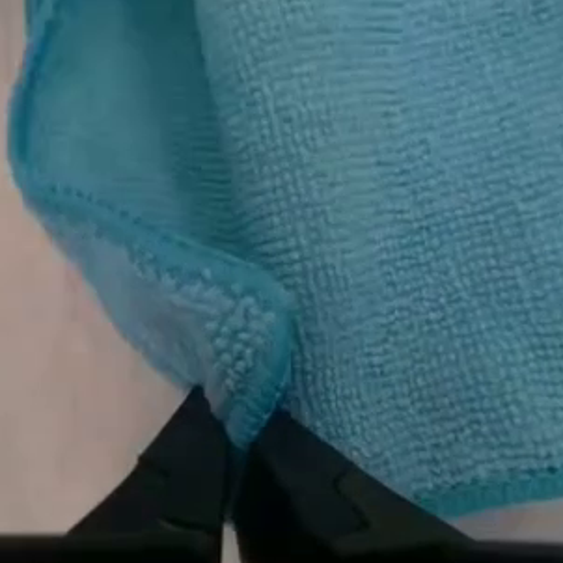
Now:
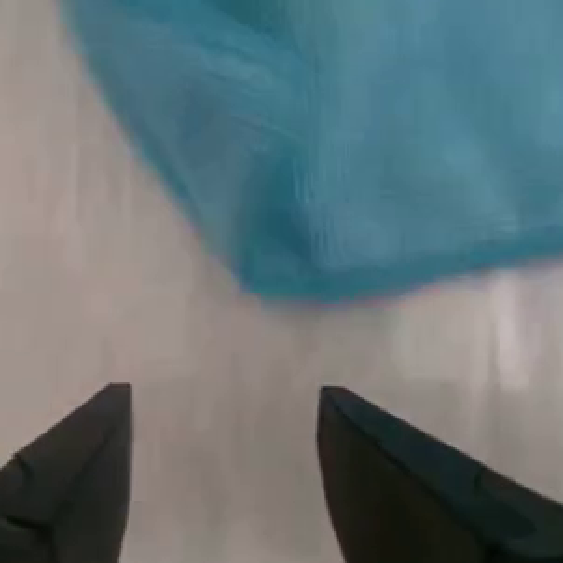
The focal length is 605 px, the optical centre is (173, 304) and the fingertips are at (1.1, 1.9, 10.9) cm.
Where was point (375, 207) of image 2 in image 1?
[395, 424]
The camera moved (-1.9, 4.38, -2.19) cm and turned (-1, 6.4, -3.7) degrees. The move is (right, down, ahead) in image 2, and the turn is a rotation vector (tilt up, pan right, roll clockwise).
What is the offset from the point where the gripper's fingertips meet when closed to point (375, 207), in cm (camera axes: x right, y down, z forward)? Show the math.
Match in image 1: (395, 424)
Lens distortion: small
Corrected for the turn = (395, 424) rotated by (1, -6.4, 3.7) degrees = (313, 421)
Shift in y = 421 - 207 = 214 px
Pixels from centre = 421 - 304 = 117 px
Depth = (focal length * move down - pixels from centre * move ahead) / shift = (605 * 4.38 - 117 * (-2.19)) / 214 = (2649.9 - (-256.23)) / 214 = 2906.13 / 214 = 13.6 cm
Right of the camera = (x - centre x) * depth / focal length = (375 - 173) * 13.6 / 605 = 4.5 cm
Down from the camera = (y - centre y) * depth / focal length = (207 - 304) * 13.6 / 605 = -2.2 cm
Offset = (right, down, depth) - fingertips = (4.5, -2.2, 13.6) - (1.1, 1.9, 10.9) = (3.4, -4.1, 2.7) cm
Between the fingers? no
